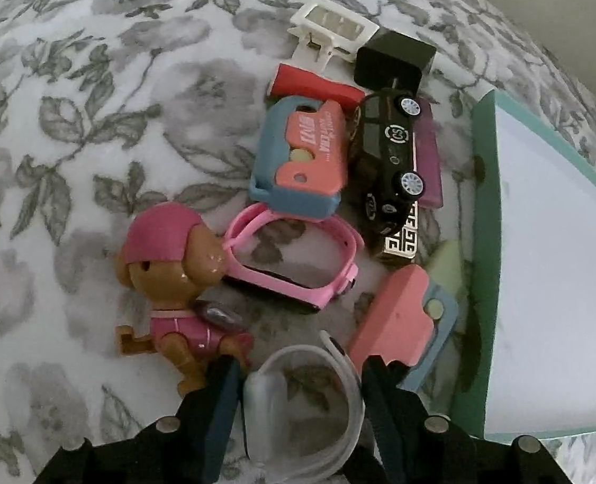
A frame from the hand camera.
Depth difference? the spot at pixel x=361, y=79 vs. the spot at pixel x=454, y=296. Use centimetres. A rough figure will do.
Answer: 4 cm
